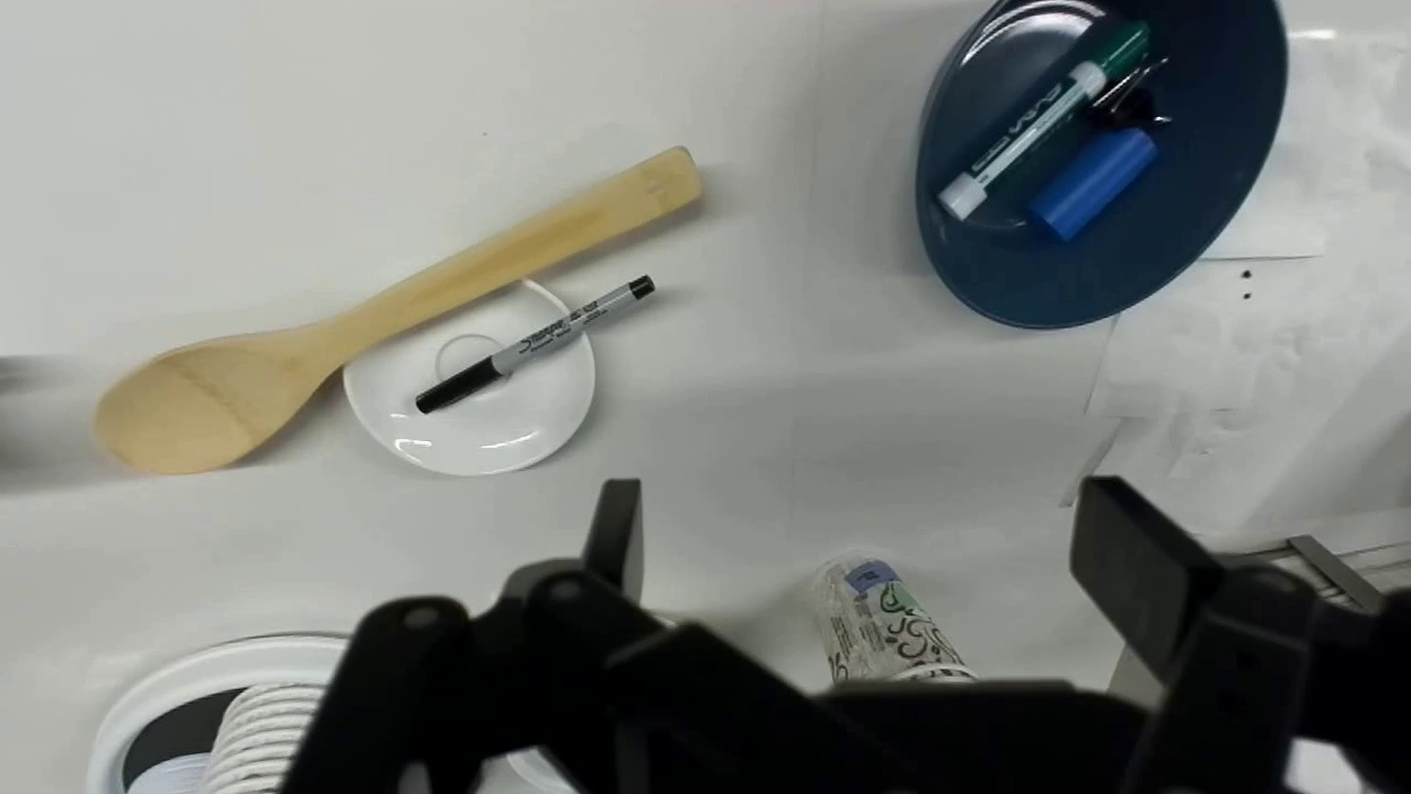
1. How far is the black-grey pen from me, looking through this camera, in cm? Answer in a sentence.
The camera's distance to the black-grey pen comes out to 39.4 centimeters.
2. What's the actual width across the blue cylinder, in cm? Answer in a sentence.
The true width of the blue cylinder is 2.9 centimeters.
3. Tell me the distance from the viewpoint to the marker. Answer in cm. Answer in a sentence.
Relative to the camera, the marker sits at a depth of 39.5 centimeters.
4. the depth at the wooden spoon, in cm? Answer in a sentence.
The distance between the lens and the wooden spoon is 37.7 centimeters.
